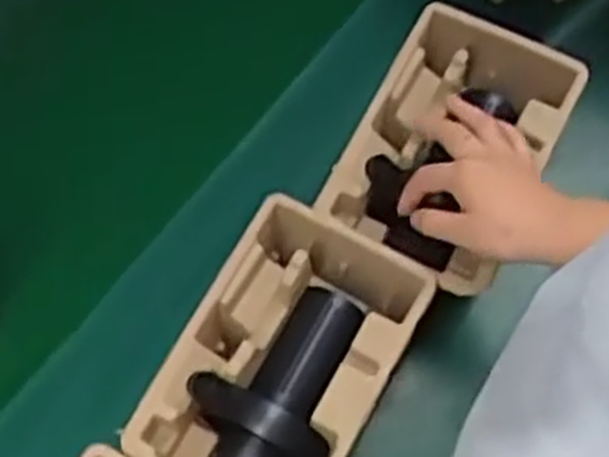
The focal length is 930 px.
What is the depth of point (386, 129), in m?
0.71
